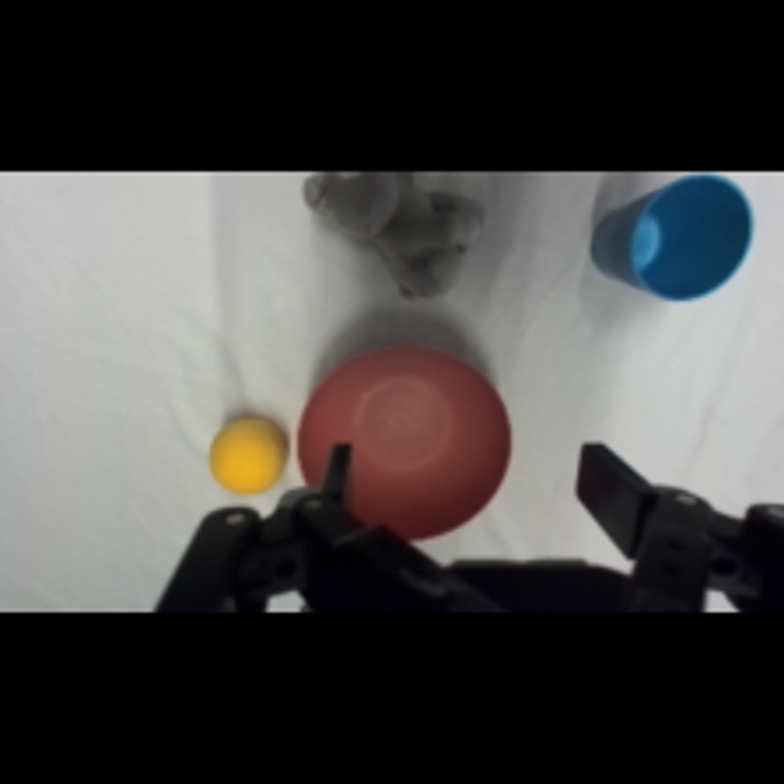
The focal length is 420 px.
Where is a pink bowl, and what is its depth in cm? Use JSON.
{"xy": [404, 439], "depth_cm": 41.0}
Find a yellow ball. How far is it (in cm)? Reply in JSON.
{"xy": [250, 453], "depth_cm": 36.4}
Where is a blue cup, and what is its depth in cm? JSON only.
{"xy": [677, 236], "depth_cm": 33.5}
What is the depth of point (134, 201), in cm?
35.0
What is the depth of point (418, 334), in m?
0.382
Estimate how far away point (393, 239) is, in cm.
31.0
